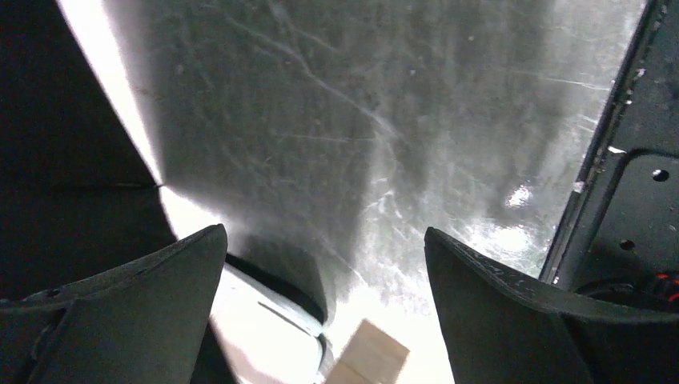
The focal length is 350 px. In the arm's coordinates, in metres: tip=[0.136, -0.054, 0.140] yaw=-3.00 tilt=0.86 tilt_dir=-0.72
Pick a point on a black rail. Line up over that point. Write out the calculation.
Black rail: pixel (633, 200)
Where the gripper would land: (443, 179)
Error right in the picture ≈ 0.108 m
Error up in the picture ≈ 0.007 m (as if seen from straight overhead; perspective puts the point's pixel below the landing spot)
Picture right, in the arm's axes = (cos(yaw), sin(yaw)) = (cos(-3.00), sin(-3.00)) = (-0.990, -0.141)
Picture up, in the arm's axes = (-sin(yaw), cos(yaw)) = (0.141, -0.990)
Move = error right × picture right + error up × picture up = 0.108 × (-0.990, -0.141) + 0.007 × (0.141, -0.990) = (-0.106, -0.022) m
Target = tip + move = (0.136, -0.054) + (-0.106, -0.022) = (0.030, -0.076) m
Distance to move = √((-0.106)² + (-0.022)²) = 0.108 m
Lined up before the move (within 0.02 m)? 0.108 ≥ 0.02, so no
